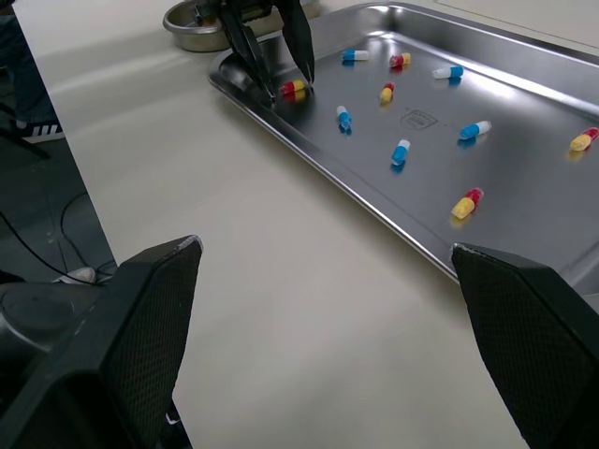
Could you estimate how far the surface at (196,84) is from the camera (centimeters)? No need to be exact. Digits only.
33
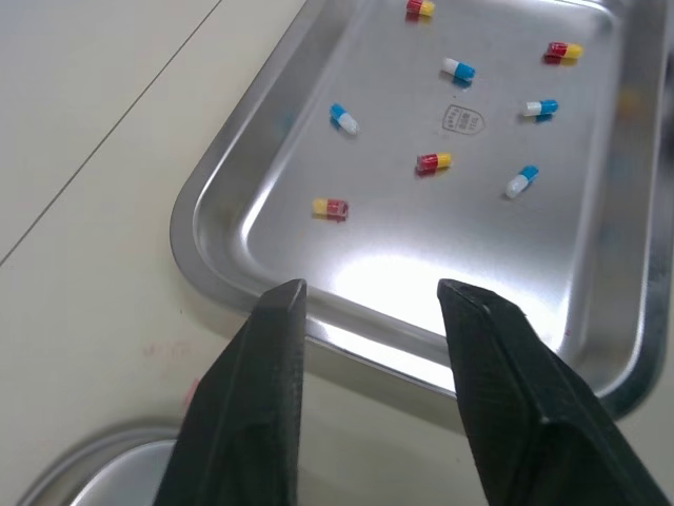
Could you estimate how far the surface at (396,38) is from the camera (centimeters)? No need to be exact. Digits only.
27
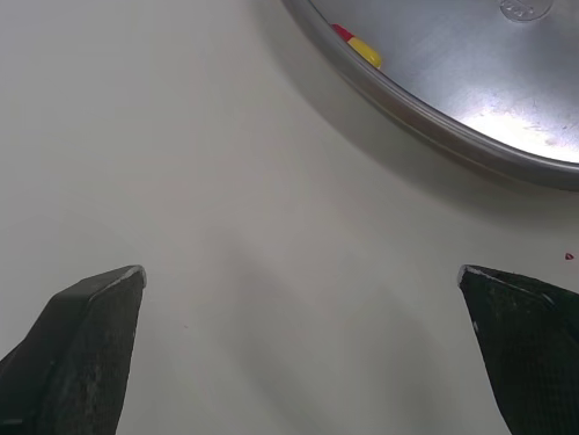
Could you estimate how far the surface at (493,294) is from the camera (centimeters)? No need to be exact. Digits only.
9
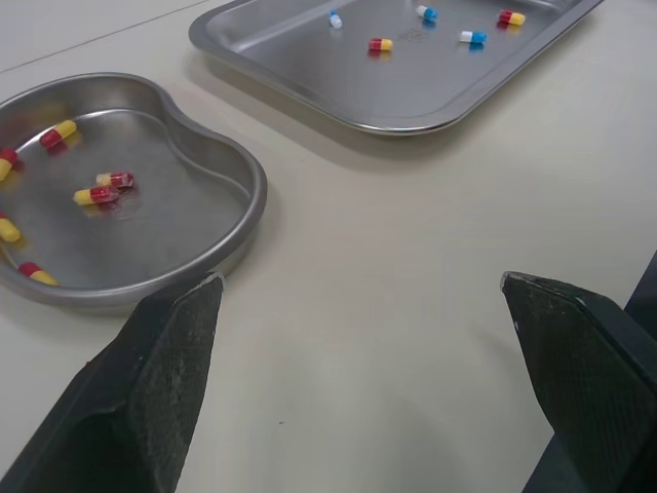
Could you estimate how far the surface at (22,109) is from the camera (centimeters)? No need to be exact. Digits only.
23
